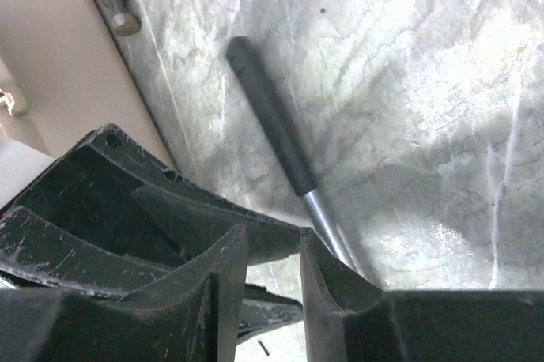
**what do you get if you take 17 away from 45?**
taking 17 away from 45 leaves 28.

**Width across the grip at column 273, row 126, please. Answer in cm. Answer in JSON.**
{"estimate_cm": 1.4}

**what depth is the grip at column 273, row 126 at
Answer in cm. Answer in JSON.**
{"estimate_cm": 17.1}

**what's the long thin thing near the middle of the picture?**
a metal rod with a black handle

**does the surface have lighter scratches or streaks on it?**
yes, it does

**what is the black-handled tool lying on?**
a grey, marbled-looking surface

